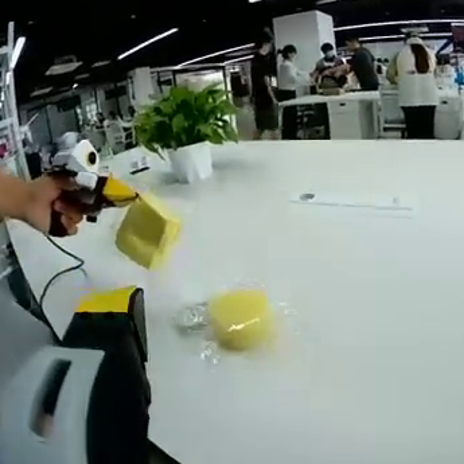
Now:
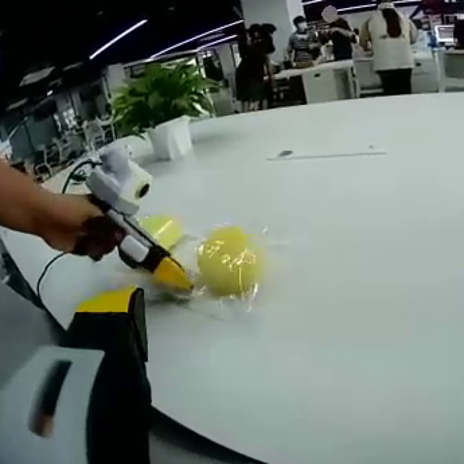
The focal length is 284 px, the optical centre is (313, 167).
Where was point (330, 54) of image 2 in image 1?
[356, 83]
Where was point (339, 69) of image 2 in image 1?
[365, 100]
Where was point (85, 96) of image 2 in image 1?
[109, 93]
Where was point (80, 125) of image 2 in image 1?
[101, 123]
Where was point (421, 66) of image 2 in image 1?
[446, 104]
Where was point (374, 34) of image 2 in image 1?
[402, 68]
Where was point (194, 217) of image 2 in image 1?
[209, 256]
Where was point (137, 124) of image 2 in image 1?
[159, 143]
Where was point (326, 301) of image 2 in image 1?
[336, 370]
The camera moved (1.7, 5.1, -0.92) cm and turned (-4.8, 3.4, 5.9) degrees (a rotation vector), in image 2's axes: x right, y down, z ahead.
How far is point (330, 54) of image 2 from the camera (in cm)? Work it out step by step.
Same point in image 1: (356, 83)
Lens distortion: too large to triangulate
Estimated depth ~ 407.5 cm
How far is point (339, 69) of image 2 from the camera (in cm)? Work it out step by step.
Same point in image 1: (365, 100)
Lens distortion: too large to triangulate
Estimated depth ~ 324.7 cm
